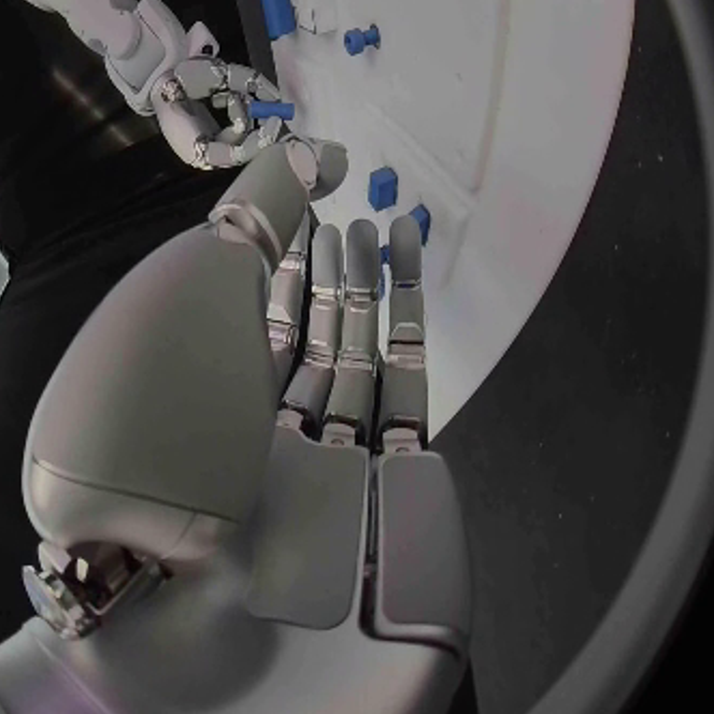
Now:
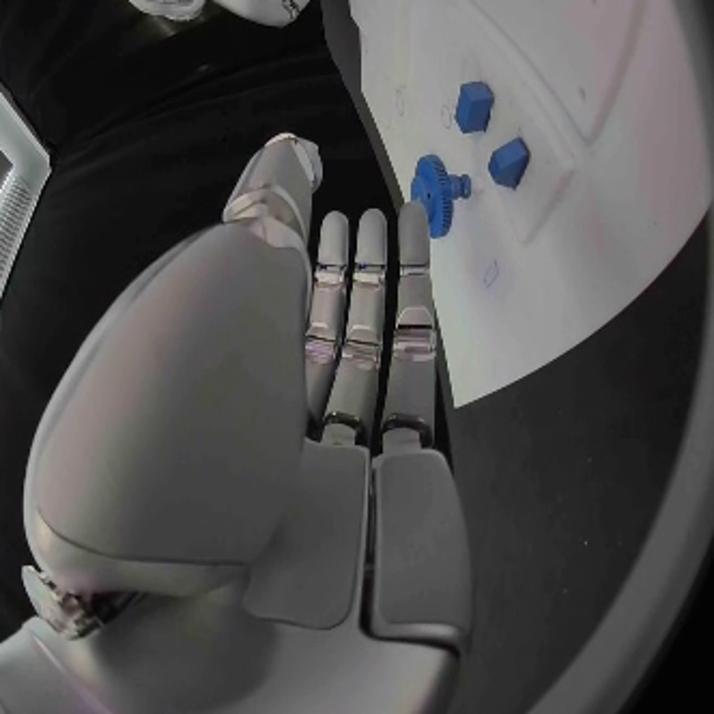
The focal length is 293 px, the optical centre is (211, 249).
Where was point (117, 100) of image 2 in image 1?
[75, 210]
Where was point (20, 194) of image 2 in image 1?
out of view
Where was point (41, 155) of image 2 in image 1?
[0, 262]
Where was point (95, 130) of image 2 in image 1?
[54, 239]
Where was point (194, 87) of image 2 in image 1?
[149, 196]
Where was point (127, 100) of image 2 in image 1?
[85, 210]
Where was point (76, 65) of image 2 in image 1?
[36, 175]
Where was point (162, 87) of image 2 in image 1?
[118, 197]
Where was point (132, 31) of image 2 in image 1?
[89, 143]
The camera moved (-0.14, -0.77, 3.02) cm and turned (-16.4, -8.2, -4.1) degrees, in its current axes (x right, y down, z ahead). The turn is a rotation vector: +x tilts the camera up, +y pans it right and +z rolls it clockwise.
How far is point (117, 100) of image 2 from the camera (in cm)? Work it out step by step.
Match in image 1: (75, 210)
Lens distortion: too large to triangulate
Depth: about 133.5 cm
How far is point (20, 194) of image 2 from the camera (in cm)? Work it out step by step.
Match in image 1: out of view, so can't triangulate
Depth: about 147.7 cm
